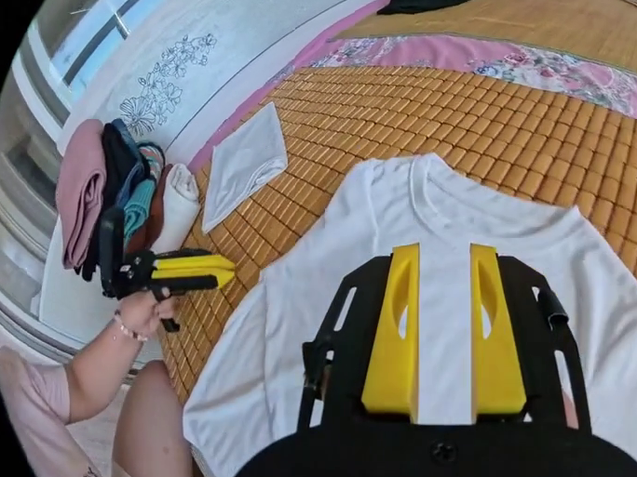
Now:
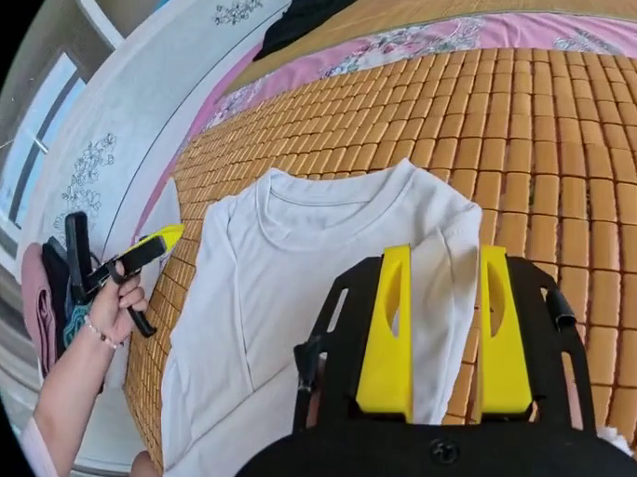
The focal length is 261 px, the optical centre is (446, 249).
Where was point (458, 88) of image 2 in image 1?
[615, 153]
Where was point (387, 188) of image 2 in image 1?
[559, 225]
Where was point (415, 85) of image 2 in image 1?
[577, 129]
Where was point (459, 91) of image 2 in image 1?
[616, 156]
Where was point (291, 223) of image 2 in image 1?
[451, 216]
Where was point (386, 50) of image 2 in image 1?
[543, 73]
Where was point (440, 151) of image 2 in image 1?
[599, 209]
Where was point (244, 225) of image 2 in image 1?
[388, 195]
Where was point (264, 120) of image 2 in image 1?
[406, 90]
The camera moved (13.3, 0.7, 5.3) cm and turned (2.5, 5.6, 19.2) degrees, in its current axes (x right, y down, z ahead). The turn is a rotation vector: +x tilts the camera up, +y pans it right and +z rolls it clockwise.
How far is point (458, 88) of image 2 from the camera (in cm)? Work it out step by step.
In image 1: (615, 153)
Lens distortion: too large to triangulate
Estimated depth ≈ 27.6 cm
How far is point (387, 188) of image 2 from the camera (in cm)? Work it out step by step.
In image 1: (559, 225)
Lens distortion: small
With the camera's turn undone = (559, 225) rotated by (-2.5, -5.6, -19.2) degrees = (518, 207)
Disparity in x = 518 - 387 = 131 px
Pixels from centre = 518 - 446 = 72 px
Depth = (focal length × move right - pixels from centre × move ahead) / disparity = (261 × 13.3 - 72 × 5.3) / 131 = (3471.3 - 381.6) / 131 = 3089.7 / 131 = 23.6 cm
